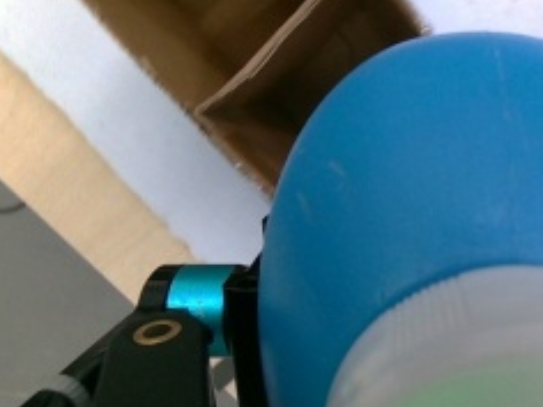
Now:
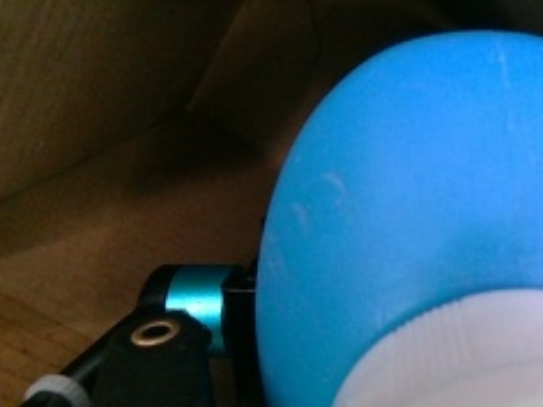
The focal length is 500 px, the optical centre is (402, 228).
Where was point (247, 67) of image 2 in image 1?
[309, 87]
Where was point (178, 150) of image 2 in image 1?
[272, 115]
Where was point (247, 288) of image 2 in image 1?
on the gripper
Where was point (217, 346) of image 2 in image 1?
on the gripper
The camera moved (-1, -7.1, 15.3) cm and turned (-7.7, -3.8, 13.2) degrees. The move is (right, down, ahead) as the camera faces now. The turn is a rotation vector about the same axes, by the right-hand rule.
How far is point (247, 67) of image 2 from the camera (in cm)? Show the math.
Match in image 1: (309, 87)
Lens distortion: small
Without the rotation = (309, 87) rotated by (7.7, 3.8, -13.2) degrees = (301, 37)
Parallax in x = 301 − 247 = 54 px
Pixels from centre = 301 − 402 = -101 px
Depth = (focal length × move right − pixels from centre × move ahead) / parallax = (500 × (-1) − (-101) × 15.3) / 54 = (-500 − (-1545.3)) / 54 = 1045.3 / 54 = 19.4 cm
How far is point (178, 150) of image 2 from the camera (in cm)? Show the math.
Match in image 1: (272, 115)
Lens distortion: small
Without the rotation = (272, 115) rotated by (7.7, 3.8, -13.2) degrees = (272, 75)
Parallax in x = 272 − 178 = 94 px
Pixels from centre = 272 − 402 = -130 px
Depth = (focal length × move right − pixels from centre × move ahead) / parallax = (500 × (-1) − (-130) × 15.3) / 94 = (-500 − (-1989)) / 94 = 1489 / 94 = 15.8 cm
